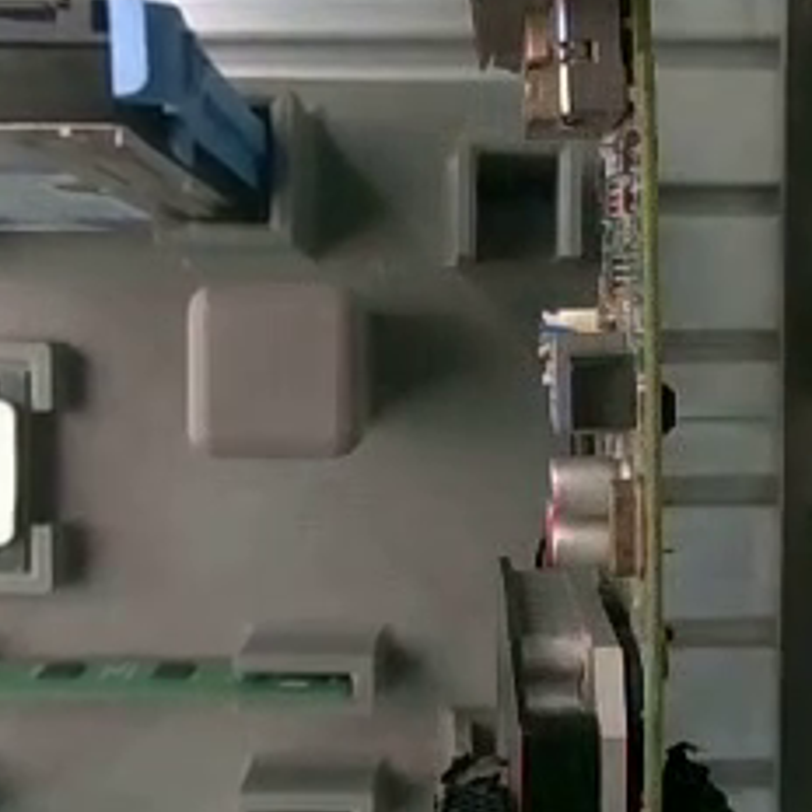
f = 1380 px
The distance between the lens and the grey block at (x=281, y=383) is 23cm.
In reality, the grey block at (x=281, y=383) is 3cm wide.
